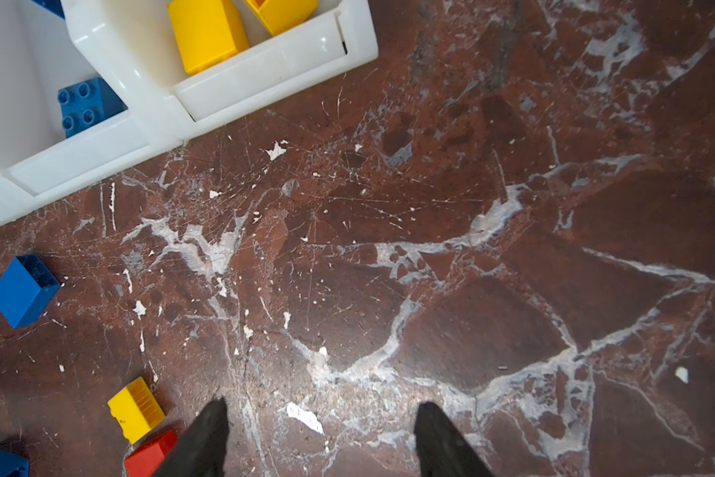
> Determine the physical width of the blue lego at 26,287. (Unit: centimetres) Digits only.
3.7
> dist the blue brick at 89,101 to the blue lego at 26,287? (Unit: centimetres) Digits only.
13.4
